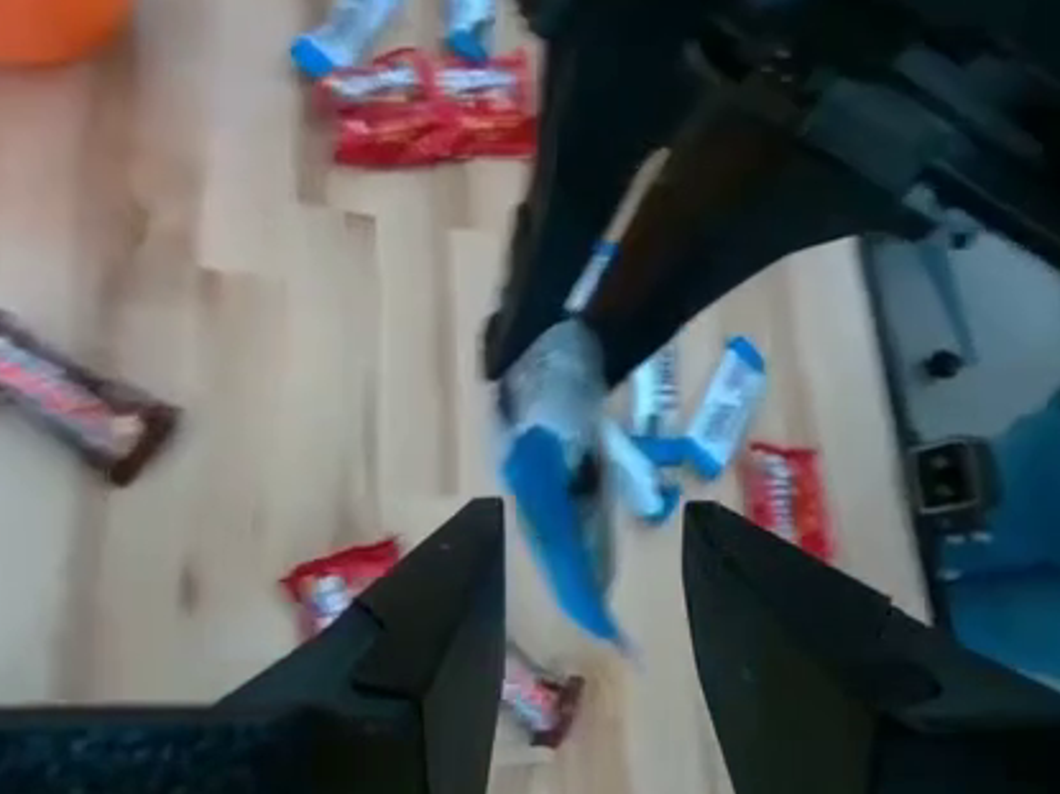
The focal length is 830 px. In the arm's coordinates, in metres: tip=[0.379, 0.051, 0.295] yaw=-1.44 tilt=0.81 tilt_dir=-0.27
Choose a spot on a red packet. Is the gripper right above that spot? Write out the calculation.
Red packet: at (785, 496)
Going straight down, the gripper lands at: (584, 541)
Error right in the image ≈ 0.276 m
Error up in the image ≈ 0.102 m
Image right, in the arm's axes = (cos(yaw), sin(yaw)) = (cos(-1.44), sin(-1.44)) = (0.130, -0.991)
Image up, in the arm's axes = (-sin(yaw), cos(yaw)) = (0.991, 0.130)
Move = error right × image right + error up × image up = 0.276 × (0.130, -0.991) + 0.102 × (0.991, 0.130) = (0.137, -0.260) m
Goal = tip + move = (0.379, 0.051) + (0.137, -0.260) = (0.516, -0.209) m
Distance to move = √(0.137² + (-0.260)²) = 0.294 m
Lined up (within 0.02 m)? 0.294 ≥ 0.02, so no
